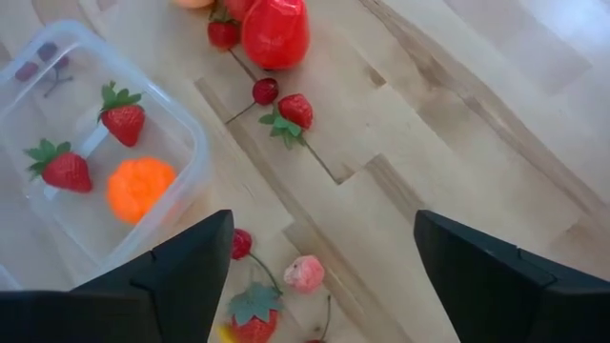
Input: If the camera wanted to lean toward the tupperware at (195, 156), which way would it lean, left or right?
Output: Left.
Input: Which way could the tupperware at (195, 156) slide in the image and risk hitting the pink berry at (305, 272), right or left?
Output: Right.
Input: Which is nearer to bumping into the top border of the picture: the strawberry at (254, 314) or the tupperware at (195, 156)?
Output: The tupperware.
Input: Looking through the wrist camera, on which side of the gripper would you not find the strawberry at (254, 314): right or left?
Output: Right.
Input: With pixel x growing to the right, is the strawberry at (254, 314)'s x-coordinate smaller or larger than the gripper's in the camera image?
Output: Smaller.
